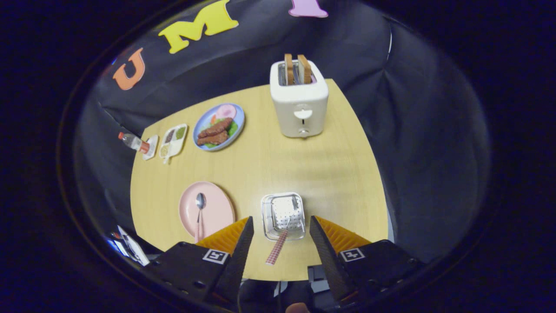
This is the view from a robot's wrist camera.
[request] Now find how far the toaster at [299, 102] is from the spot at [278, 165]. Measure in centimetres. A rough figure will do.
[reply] 20
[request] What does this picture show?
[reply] A fisheye view from a gripper over a light wooden table with a white toaster holding bread, a blue plate of food, a pink plate with a spoon, a foil tray and a few small items, with colourful letters on a dark backdrop.
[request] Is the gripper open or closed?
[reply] Open
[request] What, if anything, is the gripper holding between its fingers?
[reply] Nothing is clearly gripped
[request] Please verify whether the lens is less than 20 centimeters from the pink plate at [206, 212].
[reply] Nope
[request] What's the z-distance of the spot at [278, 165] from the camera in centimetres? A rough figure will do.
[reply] 37
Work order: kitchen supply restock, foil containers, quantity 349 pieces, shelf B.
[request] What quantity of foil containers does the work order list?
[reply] 349 pieces
